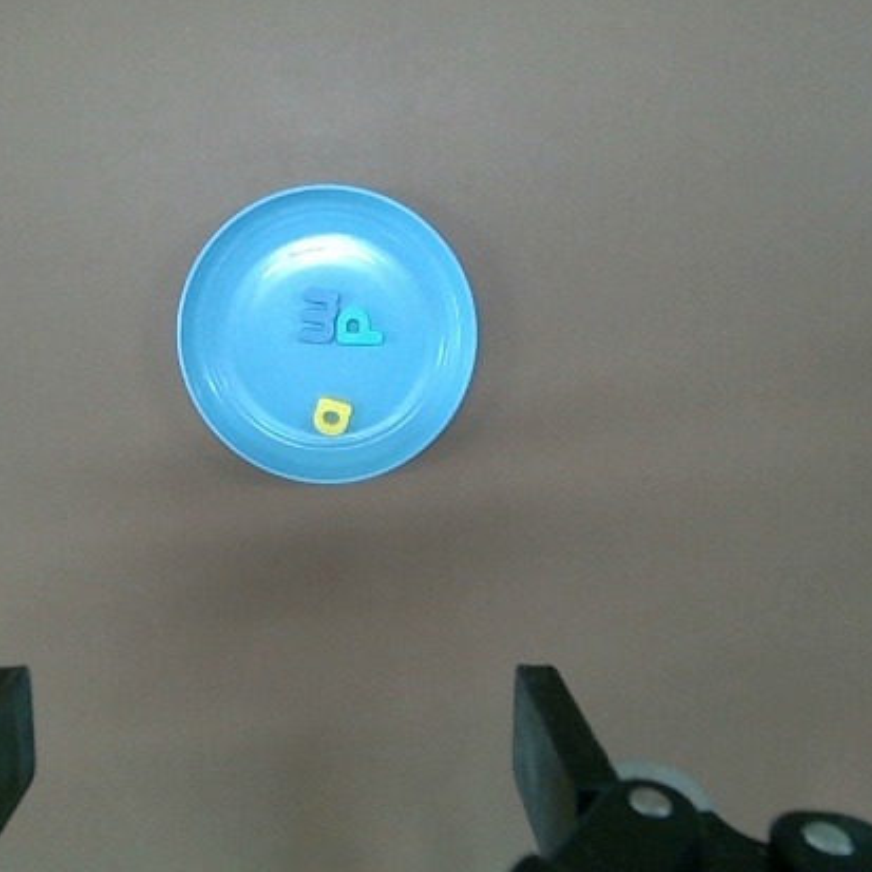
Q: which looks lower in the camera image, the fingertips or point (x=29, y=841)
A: Point (x=29, y=841).
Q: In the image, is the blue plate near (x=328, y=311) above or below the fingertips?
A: Above.
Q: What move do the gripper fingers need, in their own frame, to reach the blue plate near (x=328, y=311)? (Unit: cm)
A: Right 1.0 cm, up 7.0 cm, forward 39.6 cm.
